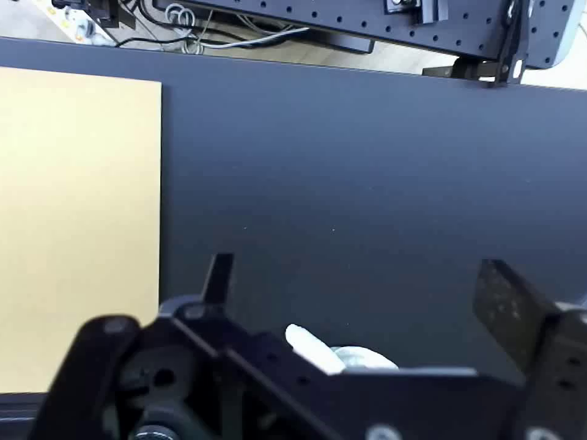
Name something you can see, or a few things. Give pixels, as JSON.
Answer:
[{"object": "cloth", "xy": [313, 350]}]

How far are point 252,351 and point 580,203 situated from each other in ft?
2.31

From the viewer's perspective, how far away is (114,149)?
54.5cm

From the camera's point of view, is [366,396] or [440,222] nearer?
[366,396]

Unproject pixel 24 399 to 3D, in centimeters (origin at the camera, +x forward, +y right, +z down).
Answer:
(64.2, -39.6, 26.5)

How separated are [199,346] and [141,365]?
16mm

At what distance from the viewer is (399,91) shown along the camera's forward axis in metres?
0.57

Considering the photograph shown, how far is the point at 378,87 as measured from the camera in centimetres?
56.8

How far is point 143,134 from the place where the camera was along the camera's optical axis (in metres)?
0.55

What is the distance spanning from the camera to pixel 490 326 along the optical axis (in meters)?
0.15

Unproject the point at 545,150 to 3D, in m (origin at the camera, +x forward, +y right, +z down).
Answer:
(0.625, 0.340, -0.094)

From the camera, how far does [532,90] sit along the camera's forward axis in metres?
0.60

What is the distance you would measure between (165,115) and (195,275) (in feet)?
0.72

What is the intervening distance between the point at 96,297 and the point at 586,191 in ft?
2.30

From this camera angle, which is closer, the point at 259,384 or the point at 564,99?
the point at 259,384

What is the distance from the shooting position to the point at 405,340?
69.3 cm

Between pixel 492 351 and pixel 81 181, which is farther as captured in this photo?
pixel 492 351

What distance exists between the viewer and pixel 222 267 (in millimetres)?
144
